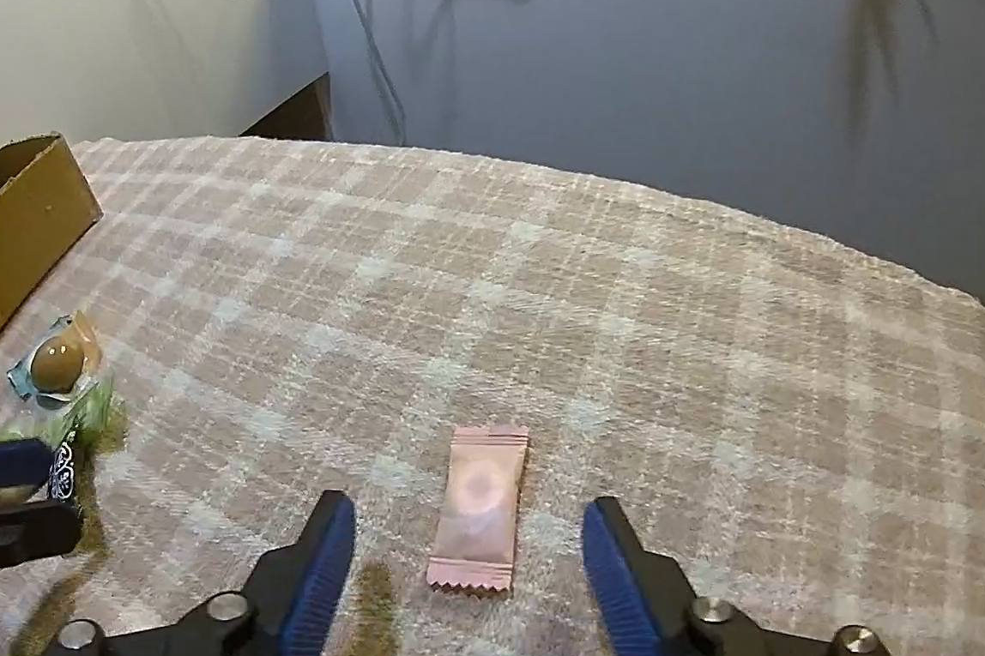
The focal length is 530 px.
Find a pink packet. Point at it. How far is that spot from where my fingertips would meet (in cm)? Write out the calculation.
Where the fingertips would meet: at (467, 517), depth ≈ 12.9 cm
Pink packet: at (482, 508), depth ≈ 13.9 cm
Ahead = object depth − fingertip depth = 13.9 − 12.9 = 1.0 cm
Right of the fingertips ≈ 0.4 cm
Down from the fingertips ≈ 0.0 cm
Straight-line distance = √(ahead² + right² + down²) = √(1.0² + 0.4² + 0.0²) = 1.1 cm
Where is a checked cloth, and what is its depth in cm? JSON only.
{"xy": [718, 363], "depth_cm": 16.2}
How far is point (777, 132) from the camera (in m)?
0.48
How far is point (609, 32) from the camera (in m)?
0.49
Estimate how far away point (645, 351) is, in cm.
16.8
